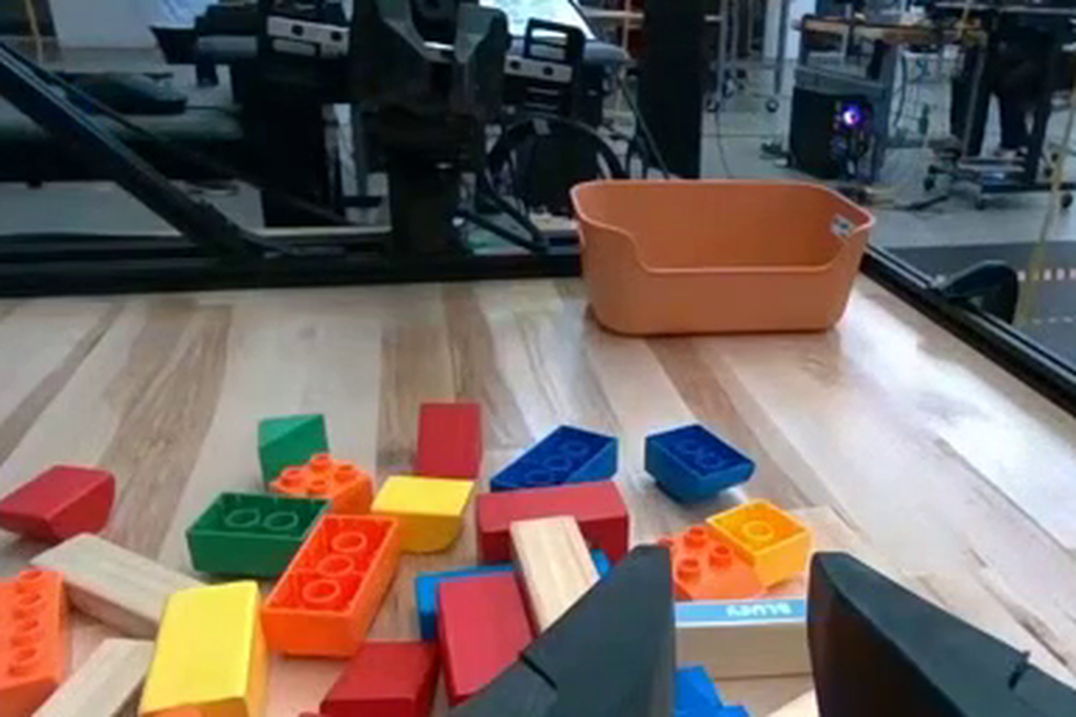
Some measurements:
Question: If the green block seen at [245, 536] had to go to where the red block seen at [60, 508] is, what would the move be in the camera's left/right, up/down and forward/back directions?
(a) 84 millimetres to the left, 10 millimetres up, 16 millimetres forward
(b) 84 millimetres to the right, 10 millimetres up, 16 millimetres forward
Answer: (a)

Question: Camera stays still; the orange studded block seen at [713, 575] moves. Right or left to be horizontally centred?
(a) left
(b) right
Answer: (a)

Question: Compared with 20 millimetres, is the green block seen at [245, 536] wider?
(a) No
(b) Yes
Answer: (b)

